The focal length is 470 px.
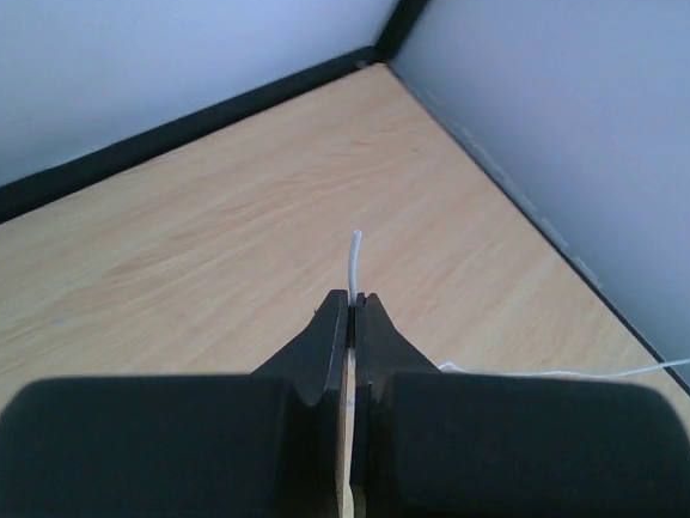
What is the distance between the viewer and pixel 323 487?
0.208 feet

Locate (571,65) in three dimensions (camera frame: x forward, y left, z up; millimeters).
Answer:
(493, -243, 208)

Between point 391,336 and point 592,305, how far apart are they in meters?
0.491

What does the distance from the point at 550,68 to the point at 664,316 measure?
329 mm

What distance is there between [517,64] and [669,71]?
0.151 m

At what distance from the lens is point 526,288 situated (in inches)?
19.21

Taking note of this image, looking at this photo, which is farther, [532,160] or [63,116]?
[532,160]

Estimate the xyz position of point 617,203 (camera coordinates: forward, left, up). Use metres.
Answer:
(0.535, -0.317, 0.064)

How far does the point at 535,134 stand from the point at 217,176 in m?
0.382

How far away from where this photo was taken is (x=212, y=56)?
408 mm

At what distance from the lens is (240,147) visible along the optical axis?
16.90 inches

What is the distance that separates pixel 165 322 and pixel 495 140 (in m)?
0.458

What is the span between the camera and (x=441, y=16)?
0.557m

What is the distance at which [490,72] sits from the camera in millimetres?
555

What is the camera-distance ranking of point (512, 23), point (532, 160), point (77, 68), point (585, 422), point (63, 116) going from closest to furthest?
point (585, 422) → point (77, 68) → point (63, 116) → point (512, 23) → point (532, 160)

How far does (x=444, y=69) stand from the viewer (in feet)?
1.945

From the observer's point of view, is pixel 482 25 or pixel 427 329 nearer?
pixel 427 329

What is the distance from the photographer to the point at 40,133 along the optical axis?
0.341 m

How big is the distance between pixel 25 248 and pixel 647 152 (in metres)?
0.577

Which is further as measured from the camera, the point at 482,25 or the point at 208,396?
the point at 482,25

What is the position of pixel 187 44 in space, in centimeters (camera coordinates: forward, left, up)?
(37.4, 12.7, 17.3)

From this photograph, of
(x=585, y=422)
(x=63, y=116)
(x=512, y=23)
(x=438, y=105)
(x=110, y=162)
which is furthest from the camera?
(x=438, y=105)

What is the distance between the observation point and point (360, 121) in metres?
0.502
